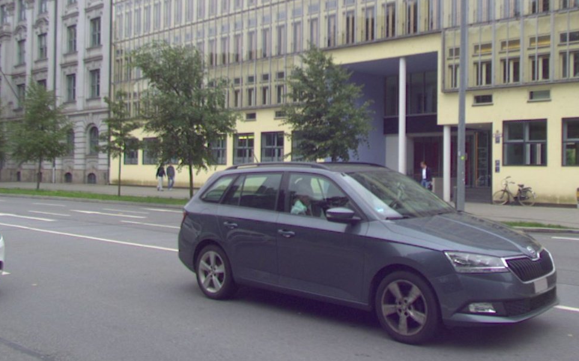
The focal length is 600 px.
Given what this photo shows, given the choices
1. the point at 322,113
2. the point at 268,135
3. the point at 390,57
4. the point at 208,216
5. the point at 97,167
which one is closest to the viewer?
the point at 208,216

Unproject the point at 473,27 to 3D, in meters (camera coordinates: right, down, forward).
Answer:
(8.27, -6.67, 26.30)

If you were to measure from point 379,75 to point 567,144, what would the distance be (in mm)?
13335

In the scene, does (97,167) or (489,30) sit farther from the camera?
(97,167)

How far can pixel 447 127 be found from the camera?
27.4 meters

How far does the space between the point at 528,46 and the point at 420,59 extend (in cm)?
618

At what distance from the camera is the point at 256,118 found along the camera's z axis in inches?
1413

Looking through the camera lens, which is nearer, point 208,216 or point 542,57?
point 208,216

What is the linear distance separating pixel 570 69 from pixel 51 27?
45.5 metres

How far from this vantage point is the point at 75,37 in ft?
169

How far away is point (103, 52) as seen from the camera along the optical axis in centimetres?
4832

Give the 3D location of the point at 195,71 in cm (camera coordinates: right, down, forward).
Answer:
(-421, -480, 2703)

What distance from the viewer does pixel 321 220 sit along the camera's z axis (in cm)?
555

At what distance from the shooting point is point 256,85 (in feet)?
118

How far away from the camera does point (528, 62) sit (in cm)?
2463

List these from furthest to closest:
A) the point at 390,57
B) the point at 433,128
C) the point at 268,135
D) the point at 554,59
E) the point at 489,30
the point at 268,135
the point at 433,128
the point at 390,57
the point at 489,30
the point at 554,59

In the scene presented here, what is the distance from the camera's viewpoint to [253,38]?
3629cm

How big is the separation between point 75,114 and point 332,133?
36578 mm

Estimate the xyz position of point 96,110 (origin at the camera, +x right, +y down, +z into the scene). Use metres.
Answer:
(-15.42, -5.50, 48.46)

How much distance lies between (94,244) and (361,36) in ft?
73.3

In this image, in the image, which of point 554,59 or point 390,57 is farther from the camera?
point 390,57

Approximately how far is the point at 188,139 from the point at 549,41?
15.7 meters

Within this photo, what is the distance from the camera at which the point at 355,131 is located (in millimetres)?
20396
